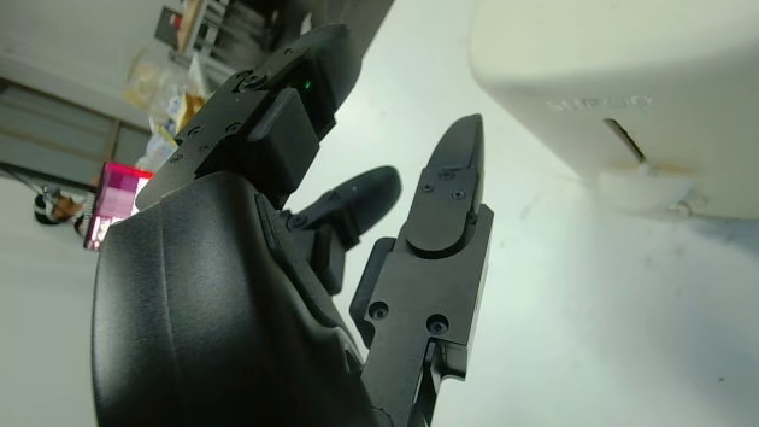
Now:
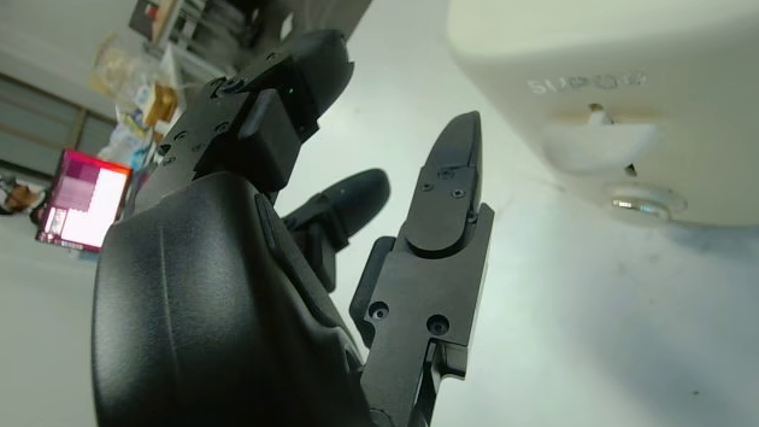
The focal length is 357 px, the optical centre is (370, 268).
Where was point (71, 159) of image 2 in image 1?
[112, 171]
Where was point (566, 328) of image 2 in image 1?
[594, 320]
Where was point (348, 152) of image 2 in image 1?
[375, 155]
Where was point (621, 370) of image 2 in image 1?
[648, 360]
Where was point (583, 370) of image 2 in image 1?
[611, 360]
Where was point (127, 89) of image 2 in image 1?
[159, 101]
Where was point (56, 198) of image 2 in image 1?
[99, 208]
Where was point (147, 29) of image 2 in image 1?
[172, 38]
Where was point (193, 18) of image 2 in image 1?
[215, 25]
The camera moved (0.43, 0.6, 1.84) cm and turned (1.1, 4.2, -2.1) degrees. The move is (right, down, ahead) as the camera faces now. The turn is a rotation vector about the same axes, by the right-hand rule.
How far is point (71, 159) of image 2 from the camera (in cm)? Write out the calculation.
Match in image 1: (112, 171)
Lens distortion: small
Corrected for the turn = (112, 171) rotated by (-1.1, -4.2, 2.1) degrees = (75, 163)
Shift in x = 75 − 71 = 4 px, too small to triangulate
Estimated depth ≈ 115.1 cm
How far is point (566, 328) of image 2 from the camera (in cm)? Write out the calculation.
Match in image 1: (594, 320)
Lens distortion: small
Corrected for the turn = (594, 320) rotated by (-1.1, -4.2, 2.1) degrees = (558, 332)
Shift in x = 558 − 566 = -8 px, too small to triangulate
Estimated depth ≈ 22.5 cm
